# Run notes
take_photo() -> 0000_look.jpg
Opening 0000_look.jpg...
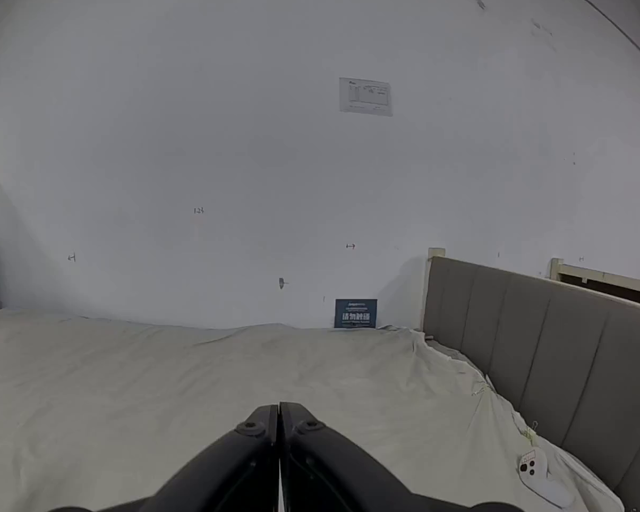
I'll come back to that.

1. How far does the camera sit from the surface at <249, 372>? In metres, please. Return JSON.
{"estimate_m": 0.74}
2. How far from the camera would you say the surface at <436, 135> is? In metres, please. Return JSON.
{"estimate_m": 1.21}
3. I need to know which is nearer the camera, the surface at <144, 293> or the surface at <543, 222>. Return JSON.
{"estimate": "surface at <144, 293>"}
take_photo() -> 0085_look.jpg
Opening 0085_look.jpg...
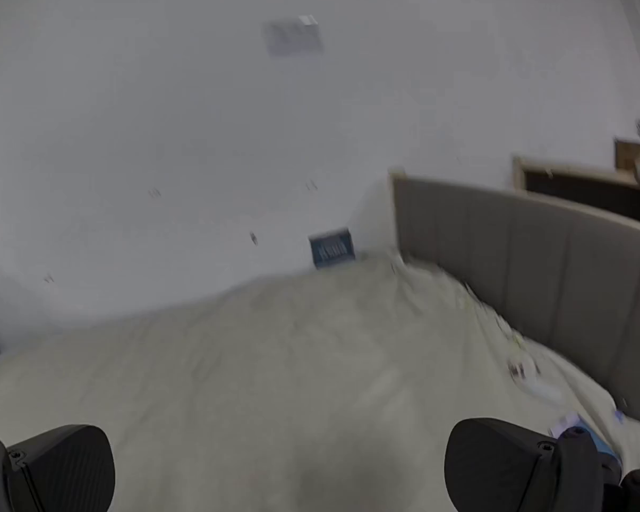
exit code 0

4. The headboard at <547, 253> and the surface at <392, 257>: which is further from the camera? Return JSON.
{"estimate": "surface at <392, 257>"}
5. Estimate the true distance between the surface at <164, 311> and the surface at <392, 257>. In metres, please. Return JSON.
{"estimate_m": 0.92}
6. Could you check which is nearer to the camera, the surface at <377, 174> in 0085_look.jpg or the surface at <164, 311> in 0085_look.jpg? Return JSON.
{"estimate": "surface at <164, 311> in 0085_look.jpg"}
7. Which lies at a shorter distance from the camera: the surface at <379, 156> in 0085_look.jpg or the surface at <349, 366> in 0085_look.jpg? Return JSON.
{"estimate": "surface at <349, 366> in 0085_look.jpg"}
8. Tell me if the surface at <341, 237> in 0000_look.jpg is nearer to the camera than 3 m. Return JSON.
{"estimate": true}
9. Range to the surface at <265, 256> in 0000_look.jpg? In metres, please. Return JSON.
{"estimate_m": 1.17}
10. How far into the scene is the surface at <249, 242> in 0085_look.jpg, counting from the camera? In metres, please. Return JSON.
{"estimate_m": 1.19}
